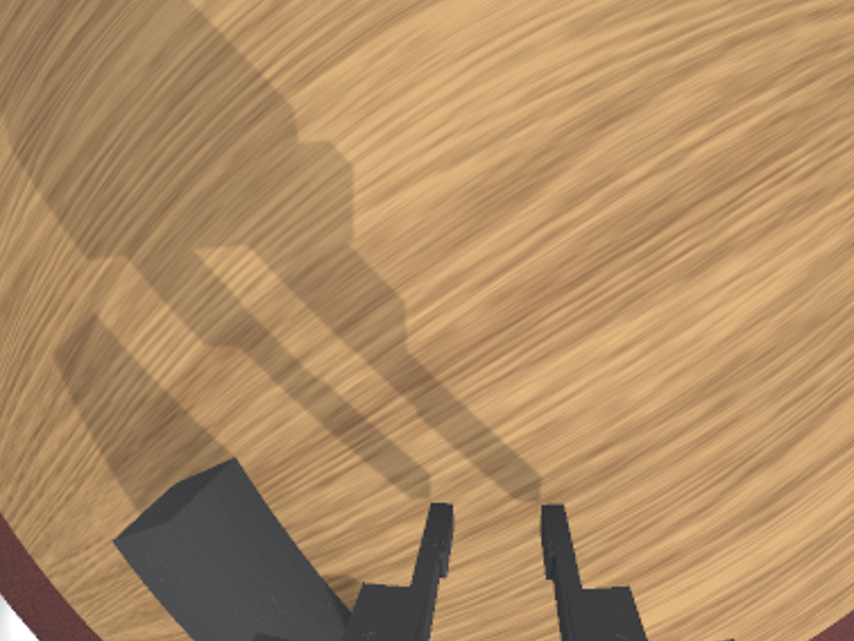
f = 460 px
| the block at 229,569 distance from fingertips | 0.087m |
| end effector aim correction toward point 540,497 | 0.014m to the right, 0.004m up |
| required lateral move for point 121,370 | Left |
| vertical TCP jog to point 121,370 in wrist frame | 0.043m up |
